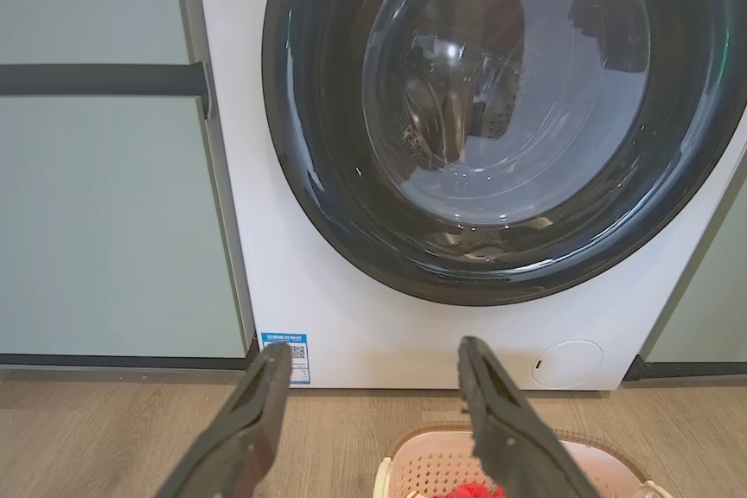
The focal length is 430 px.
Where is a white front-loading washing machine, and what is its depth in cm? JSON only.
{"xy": [486, 145], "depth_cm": 48.3}
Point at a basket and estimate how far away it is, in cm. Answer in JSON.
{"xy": [428, 465], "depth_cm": 52.6}
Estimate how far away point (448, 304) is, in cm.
58.9
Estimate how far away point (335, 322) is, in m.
0.607
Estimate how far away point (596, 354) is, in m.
0.664
